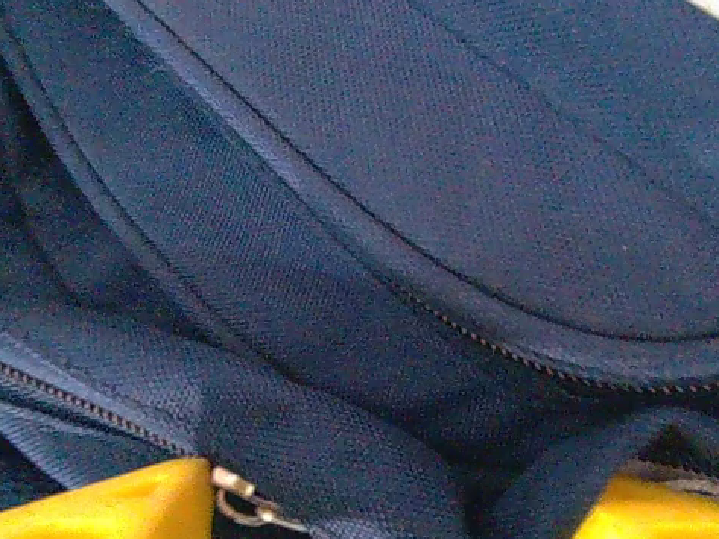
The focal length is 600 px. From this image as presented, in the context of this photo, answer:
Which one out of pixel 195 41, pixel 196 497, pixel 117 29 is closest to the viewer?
pixel 196 497

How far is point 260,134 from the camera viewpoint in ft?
0.31

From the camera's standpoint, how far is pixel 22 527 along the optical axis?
6.9 centimetres

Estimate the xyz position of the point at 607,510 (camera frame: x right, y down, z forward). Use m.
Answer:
(0.031, 0.030, 0.072)

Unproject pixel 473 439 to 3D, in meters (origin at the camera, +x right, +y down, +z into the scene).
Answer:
(0.018, 0.027, 0.093)

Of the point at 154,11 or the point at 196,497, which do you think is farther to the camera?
the point at 154,11

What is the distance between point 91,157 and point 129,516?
7.2 centimetres

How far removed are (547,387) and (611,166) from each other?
34mm

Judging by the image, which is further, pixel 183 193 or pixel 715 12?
pixel 183 193

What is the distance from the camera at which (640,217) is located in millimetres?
82

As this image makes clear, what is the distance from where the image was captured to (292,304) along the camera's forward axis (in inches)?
3.90

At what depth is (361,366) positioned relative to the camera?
9.6 centimetres

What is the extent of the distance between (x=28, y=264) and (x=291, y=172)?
0.06 meters

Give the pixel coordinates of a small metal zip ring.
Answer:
(240, 498)

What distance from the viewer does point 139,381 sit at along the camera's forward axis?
8.6 cm

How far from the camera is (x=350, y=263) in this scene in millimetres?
97

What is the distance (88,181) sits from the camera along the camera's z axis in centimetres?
11.4
